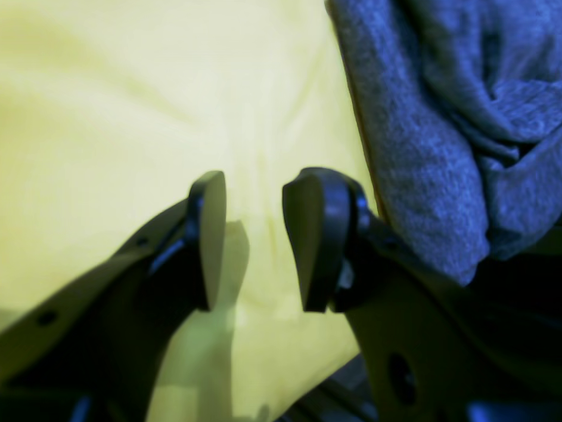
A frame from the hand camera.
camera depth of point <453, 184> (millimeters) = 186
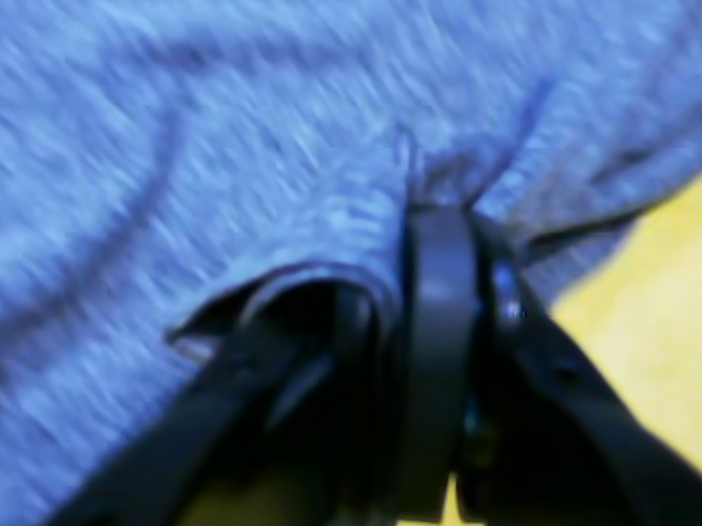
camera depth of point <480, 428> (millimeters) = 96
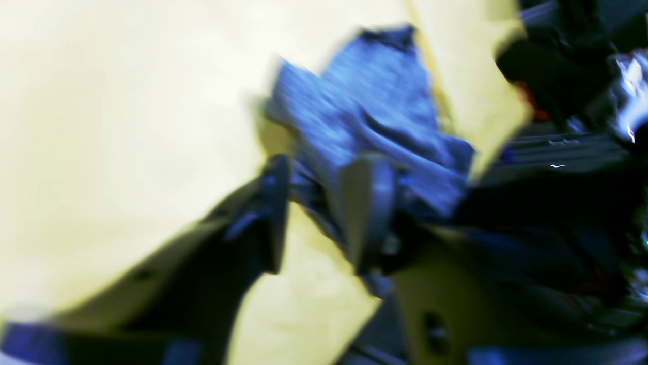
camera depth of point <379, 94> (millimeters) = 293
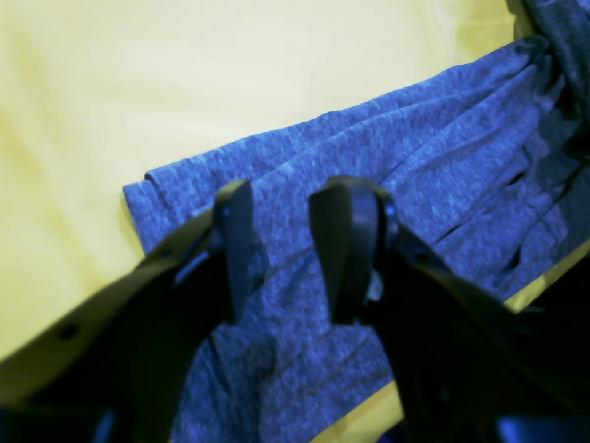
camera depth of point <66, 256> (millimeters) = 140
